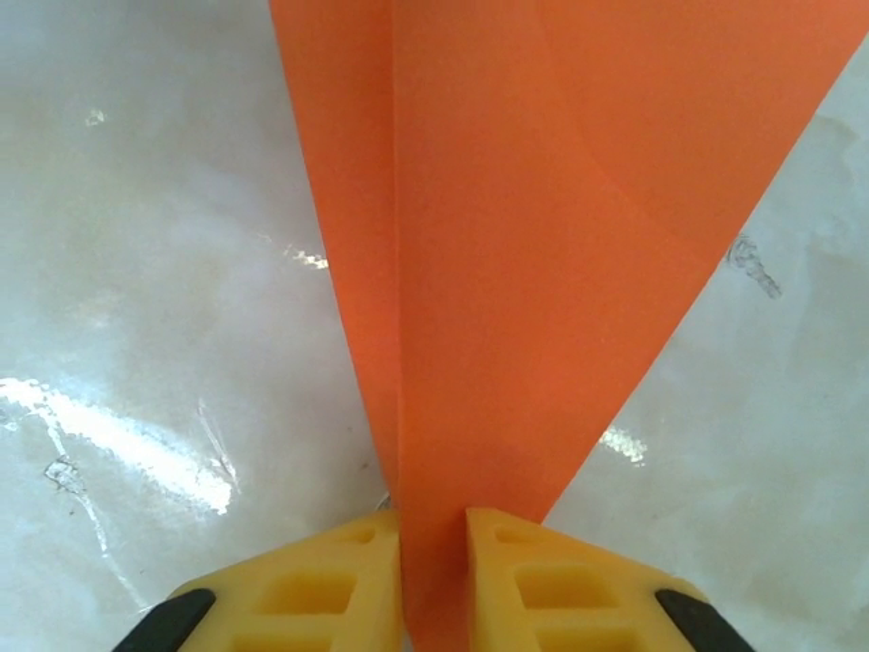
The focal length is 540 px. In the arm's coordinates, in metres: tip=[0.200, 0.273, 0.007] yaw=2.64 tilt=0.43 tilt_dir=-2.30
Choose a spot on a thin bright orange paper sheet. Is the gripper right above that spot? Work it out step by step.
Thin bright orange paper sheet: pixel (538, 173)
Going straight down, the gripper lands at: (438, 533)
Offset right in the picture ≈ 0.016 m
Offset up in the picture ≈ 0.061 m
Picture right, in the arm's axes = (cos(yaw), sin(yaw)) = (cos(2.64), sin(2.64)) = (-0.877, 0.481)
Picture up, in the arm's axes = (-sin(yaw), cos(yaw)) = (-0.481, -0.877)
Move = offset right × picture right + offset up × picture up = 0.016 × (-0.877, 0.481) + 0.061 × (-0.481, -0.877) = (-0.043, -0.046) m
Target = tip + move = (0.200, 0.273) + (-0.043, -0.046) = (0.157, 0.227) m
Distance to move = √((-0.043)² + (-0.046)²) = 0.063 m
Lined up (within 0.02 m)? 0.063 ≥ 0.02, so no
